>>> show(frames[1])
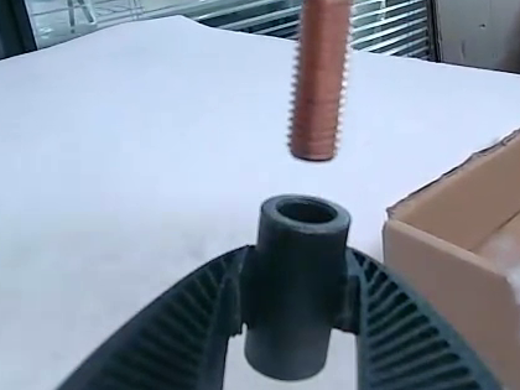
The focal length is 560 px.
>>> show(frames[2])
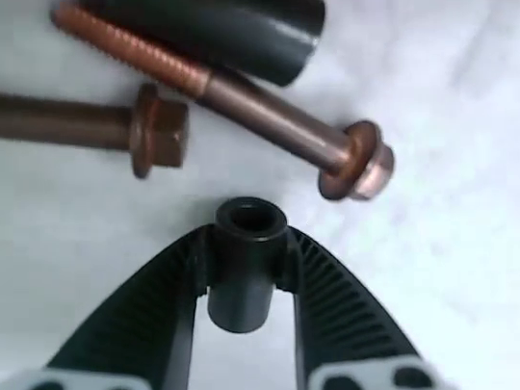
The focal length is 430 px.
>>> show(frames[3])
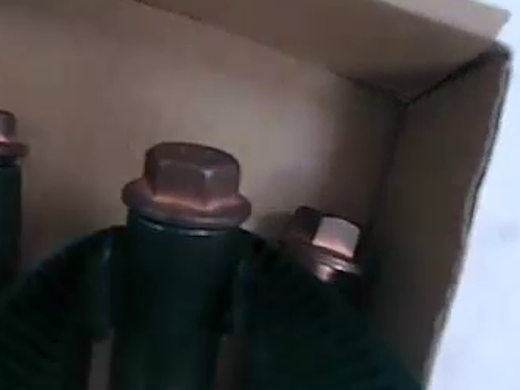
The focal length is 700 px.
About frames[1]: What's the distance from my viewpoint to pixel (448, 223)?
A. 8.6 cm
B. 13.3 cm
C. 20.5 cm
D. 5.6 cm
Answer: C
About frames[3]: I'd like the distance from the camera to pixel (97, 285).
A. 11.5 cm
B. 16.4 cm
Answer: A
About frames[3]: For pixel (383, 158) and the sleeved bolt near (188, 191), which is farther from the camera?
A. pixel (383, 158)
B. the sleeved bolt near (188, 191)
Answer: A
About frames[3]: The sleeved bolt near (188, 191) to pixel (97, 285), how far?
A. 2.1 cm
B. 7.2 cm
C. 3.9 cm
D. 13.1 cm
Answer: A
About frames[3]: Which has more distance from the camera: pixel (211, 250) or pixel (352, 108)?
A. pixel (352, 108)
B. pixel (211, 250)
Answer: A
